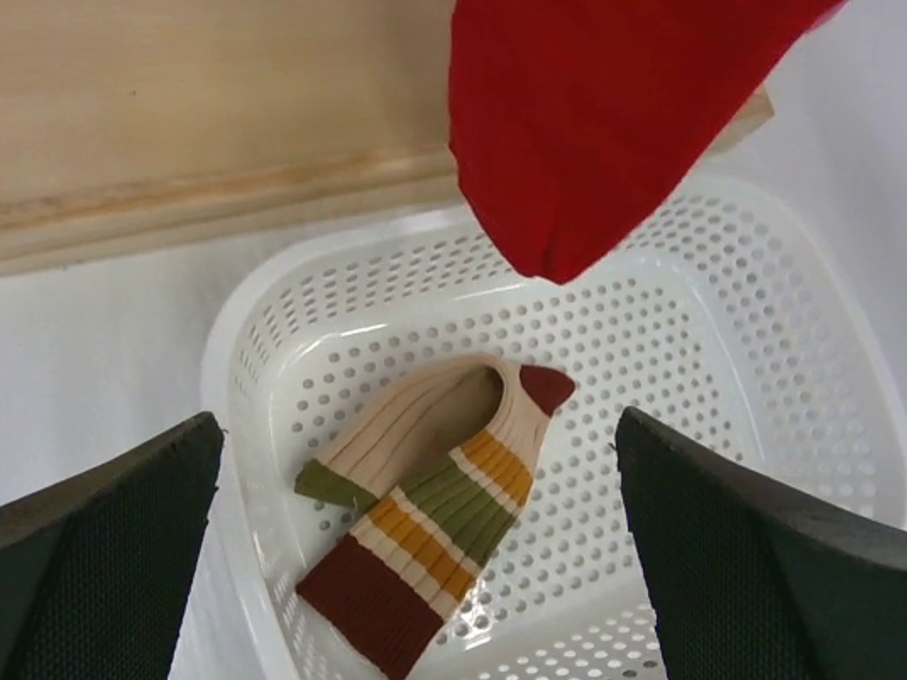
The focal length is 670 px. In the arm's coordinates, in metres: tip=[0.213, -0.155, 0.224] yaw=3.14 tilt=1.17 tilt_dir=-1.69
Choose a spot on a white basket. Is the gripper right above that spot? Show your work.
White basket: pixel (718, 322)
Where the gripper would land: (314, 482)
Error right in the image ~ 0.264 m
Error up in the image ~ 0.107 m
Image right, in the arm's axes = (cos(yaw), sin(yaw)) = (cos(3.14), sin(3.14)) = (-1.000, 0.002)
Image up, in the arm's axes = (-sin(yaw), cos(yaw)) = (-0.002, -1.000)
Move = error right * image right + error up * image up = 0.264 * (-1.000, 0.002) + 0.107 * (-0.002, -1.000) = (-0.264, -0.106) m
Goal = tip + move = (0.213, -0.155) + (-0.264, -0.106) = (-0.051, -0.261) m
Distance to move = sqrt((-0.264)**2 + (-0.106)**2) = 0.284 m
Lined up (within 0.02 m)? 0.284 >= 0.02, so no
